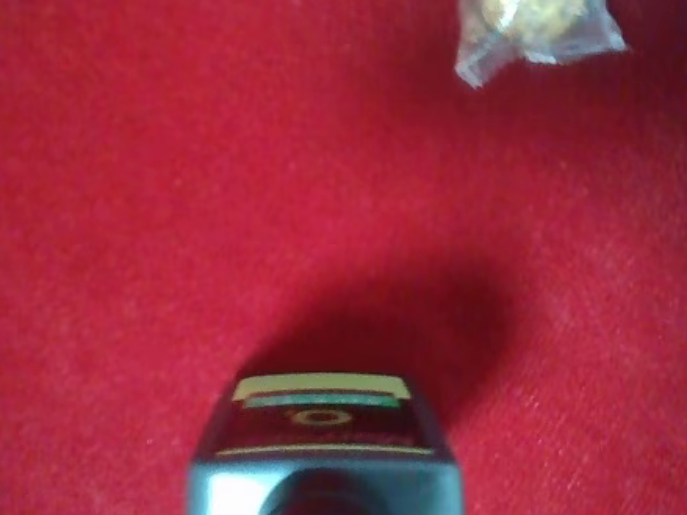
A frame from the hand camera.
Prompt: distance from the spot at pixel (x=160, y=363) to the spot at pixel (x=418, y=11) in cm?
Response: roughly 14.0 centimetres

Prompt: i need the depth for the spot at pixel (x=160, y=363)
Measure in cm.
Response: About 30.6 centimetres.

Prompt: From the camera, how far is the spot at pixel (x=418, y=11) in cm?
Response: Around 30.1 centimetres.

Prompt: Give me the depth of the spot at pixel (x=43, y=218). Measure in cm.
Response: Close to 29.7 centimetres.

